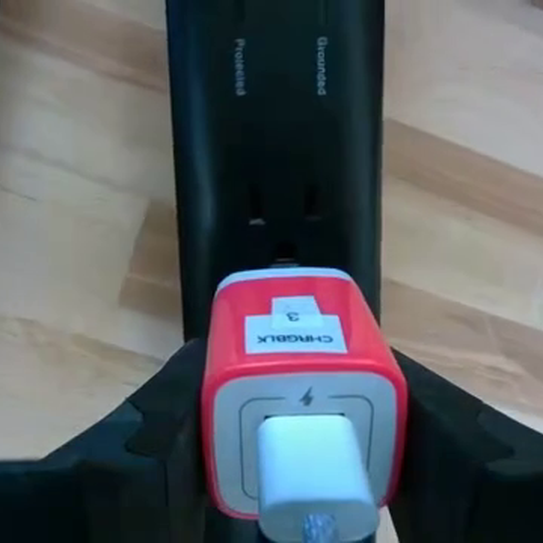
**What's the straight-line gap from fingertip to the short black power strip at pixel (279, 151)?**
Distance is 4.6 cm.

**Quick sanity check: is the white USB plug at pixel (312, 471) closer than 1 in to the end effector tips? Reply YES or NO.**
NO

